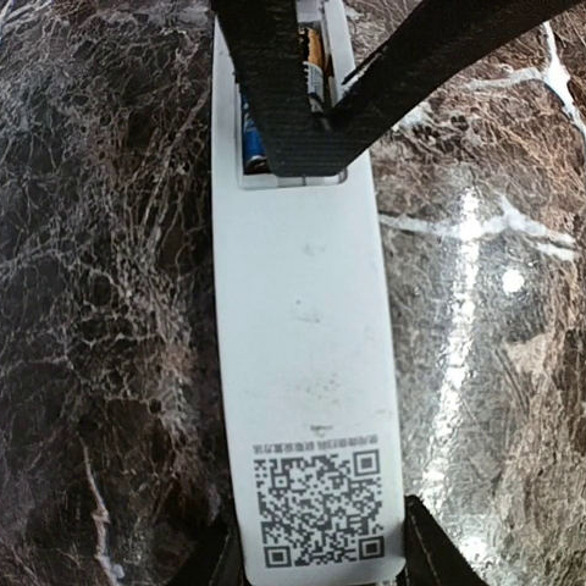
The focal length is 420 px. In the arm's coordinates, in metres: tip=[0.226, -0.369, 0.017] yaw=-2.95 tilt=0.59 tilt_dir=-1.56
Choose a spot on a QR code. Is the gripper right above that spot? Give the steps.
QR code: at (320, 501)
Where the gripper would land: (324, 516)
Offset right in the picture ~ -0.003 m
Offset up in the picture ~ 0.011 m
Picture right, in the arm's axes = (cos(yaw), sin(yaw)) = (cos(-2.95), sin(-2.95)) = (-0.982, -0.190)
Picture up, in the arm's axes = (-sin(yaw), cos(yaw)) = (0.190, -0.982)
Move = offset right * picture right + offset up * picture up = -0.003 * (-0.982, -0.190) + 0.011 * (0.190, -0.982) = (0.005, -0.010) m
New position = tip + move = (0.226, -0.369) + (0.005, -0.010) = (0.231, -0.379) m
Length of the move = sqrt(0.005**2 + (-0.010)**2) = 0.011 m
Lined up (within 0.02 m)? 0.011 < 0.02, so yes
